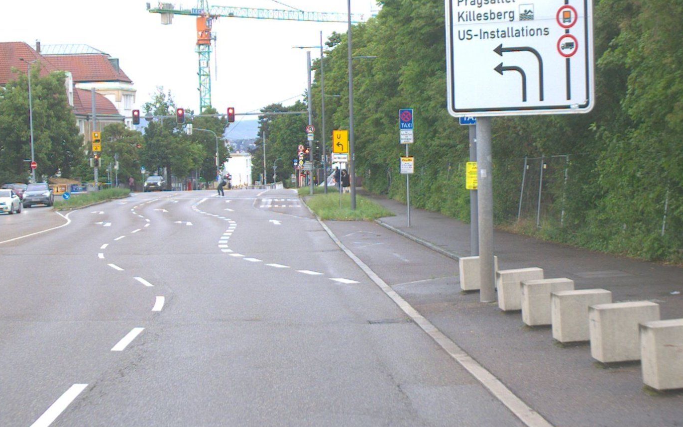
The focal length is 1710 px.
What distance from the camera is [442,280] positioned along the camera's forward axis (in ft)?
86.2

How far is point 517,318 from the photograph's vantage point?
63.2 ft

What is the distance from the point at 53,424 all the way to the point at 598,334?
654cm

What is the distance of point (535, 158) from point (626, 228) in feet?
46.0

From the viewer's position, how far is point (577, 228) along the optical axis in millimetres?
39078

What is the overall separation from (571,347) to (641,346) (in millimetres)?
1897

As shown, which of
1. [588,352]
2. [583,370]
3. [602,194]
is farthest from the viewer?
[602,194]

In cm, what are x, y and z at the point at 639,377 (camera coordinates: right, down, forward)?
(226, 123, 1297)

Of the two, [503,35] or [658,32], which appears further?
[658,32]

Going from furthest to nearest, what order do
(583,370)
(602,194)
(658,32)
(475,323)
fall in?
(602,194) > (658,32) > (475,323) > (583,370)

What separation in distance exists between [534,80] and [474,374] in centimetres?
790

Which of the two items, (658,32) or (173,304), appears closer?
(173,304)

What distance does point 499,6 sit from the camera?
2172cm

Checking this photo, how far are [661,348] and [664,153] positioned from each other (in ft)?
57.4

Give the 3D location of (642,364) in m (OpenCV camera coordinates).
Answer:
(2.45, 1.22, 13.98)

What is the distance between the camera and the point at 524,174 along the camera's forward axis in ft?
161

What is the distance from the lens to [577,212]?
40502 millimetres

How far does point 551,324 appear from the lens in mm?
18132

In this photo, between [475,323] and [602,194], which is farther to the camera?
[602,194]

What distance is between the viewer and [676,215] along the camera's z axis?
98.2 ft

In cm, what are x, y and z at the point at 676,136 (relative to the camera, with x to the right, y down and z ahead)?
(575, -132, 2954)

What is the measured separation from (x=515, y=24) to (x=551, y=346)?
6790 mm

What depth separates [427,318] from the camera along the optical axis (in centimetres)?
2041
